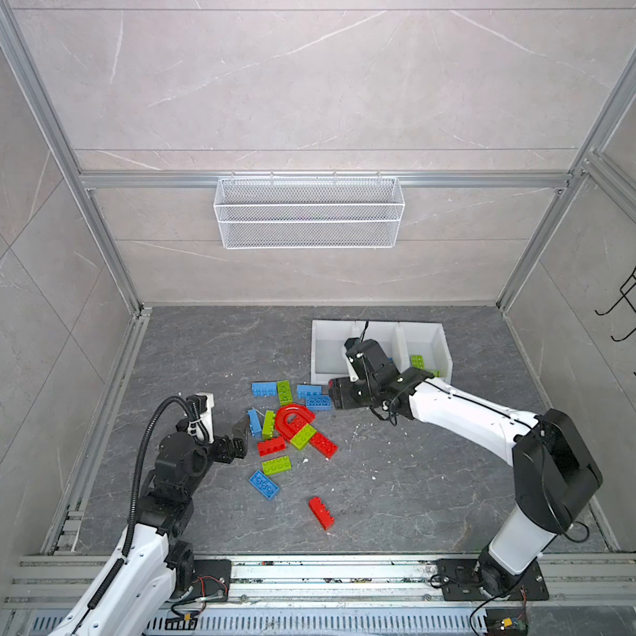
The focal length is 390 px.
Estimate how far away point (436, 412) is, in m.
0.595
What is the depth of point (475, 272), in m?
1.177
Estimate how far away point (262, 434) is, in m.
0.931
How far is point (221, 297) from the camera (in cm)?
125.4
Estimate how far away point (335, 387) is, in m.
0.819
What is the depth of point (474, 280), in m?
1.206
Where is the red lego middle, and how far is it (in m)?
(327, 447), 0.915 m
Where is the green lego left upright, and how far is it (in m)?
(268, 426), 0.938 m
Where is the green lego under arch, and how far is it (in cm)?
(303, 436), 93.0 cm
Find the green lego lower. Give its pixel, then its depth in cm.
(285, 461), 89.9 cm
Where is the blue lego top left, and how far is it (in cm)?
(261, 388), 100.6 cm
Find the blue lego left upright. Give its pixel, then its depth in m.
(256, 428), 0.932 m
